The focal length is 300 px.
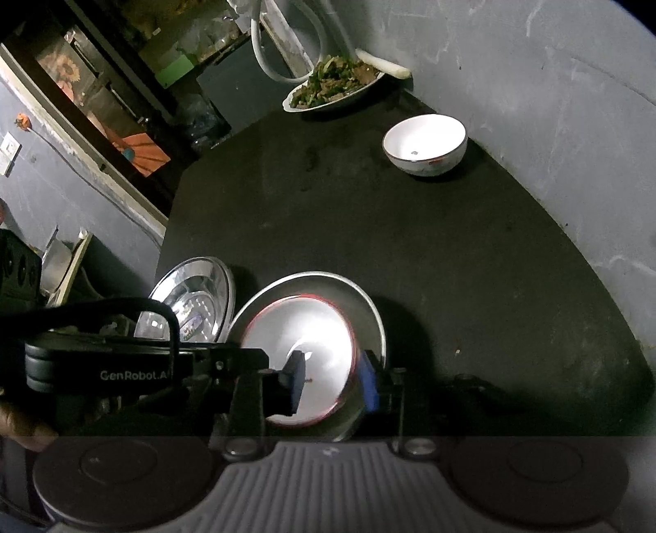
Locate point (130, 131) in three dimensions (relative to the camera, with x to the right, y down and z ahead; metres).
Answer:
(-1.182, -0.882, 1.326)

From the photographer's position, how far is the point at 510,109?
0.648 ft

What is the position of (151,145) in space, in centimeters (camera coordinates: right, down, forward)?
(-106.8, -81.0, 143.8)

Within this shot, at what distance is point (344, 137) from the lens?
402 millimetres

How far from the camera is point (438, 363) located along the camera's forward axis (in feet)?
0.655

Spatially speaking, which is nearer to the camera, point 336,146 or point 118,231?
point 336,146

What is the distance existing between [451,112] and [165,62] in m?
2.114

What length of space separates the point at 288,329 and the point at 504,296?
158 millimetres

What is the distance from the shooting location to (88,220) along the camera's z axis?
871mm

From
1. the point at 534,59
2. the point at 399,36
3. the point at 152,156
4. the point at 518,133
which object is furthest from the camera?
the point at 152,156

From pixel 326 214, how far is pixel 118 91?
1.698 meters

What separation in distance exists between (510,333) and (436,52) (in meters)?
0.300

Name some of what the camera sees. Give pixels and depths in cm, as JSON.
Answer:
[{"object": "white plate", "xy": [303, 328], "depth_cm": 19.3}, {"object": "metal plate", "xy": [369, 311], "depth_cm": 17.5}]

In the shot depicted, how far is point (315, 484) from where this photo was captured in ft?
0.143

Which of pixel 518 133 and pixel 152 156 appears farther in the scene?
pixel 152 156

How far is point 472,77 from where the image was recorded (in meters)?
0.222

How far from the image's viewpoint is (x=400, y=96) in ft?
1.347

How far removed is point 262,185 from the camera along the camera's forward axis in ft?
1.388
